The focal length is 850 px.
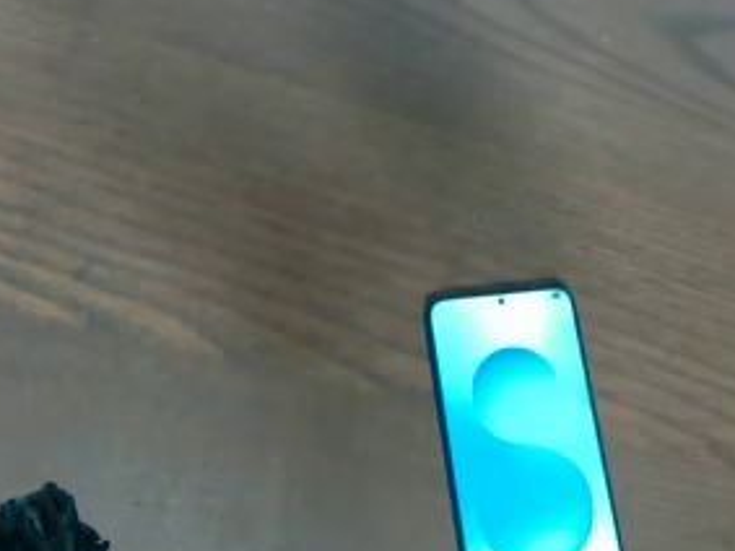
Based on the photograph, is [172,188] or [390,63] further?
[390,63]

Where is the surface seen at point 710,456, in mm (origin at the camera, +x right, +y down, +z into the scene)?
(171, 90, 404)

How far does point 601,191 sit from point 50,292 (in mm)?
271

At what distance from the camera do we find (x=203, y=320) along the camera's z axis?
38.9 cm

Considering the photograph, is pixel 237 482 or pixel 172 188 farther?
pixel 172 188

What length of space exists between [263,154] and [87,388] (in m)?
0.13

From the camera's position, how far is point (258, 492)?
1.216 feet

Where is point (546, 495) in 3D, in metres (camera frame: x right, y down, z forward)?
(0.082, 0.100, 0.380)

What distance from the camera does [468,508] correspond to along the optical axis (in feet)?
1.23

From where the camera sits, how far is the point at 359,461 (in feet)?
1.25

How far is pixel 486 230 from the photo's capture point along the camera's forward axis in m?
0.42

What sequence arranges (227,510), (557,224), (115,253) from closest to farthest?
1. (227,510)
2. (115,253)
3. (557,224)

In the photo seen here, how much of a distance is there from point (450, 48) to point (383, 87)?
0.05m

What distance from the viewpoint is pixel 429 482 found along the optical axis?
38.2 centimetres

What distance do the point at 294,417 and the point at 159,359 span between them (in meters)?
0.06

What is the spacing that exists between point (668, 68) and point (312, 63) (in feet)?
0.67

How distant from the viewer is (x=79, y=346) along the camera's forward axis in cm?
37.9

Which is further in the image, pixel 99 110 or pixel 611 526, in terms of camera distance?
pixel 99 110

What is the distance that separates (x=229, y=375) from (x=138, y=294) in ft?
0.18

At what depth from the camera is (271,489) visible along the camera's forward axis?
0.37 m

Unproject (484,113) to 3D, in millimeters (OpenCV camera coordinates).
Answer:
(62, -86, 442)

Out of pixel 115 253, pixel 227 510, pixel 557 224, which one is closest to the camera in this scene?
pixel 227 510

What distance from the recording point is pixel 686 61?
473 mm
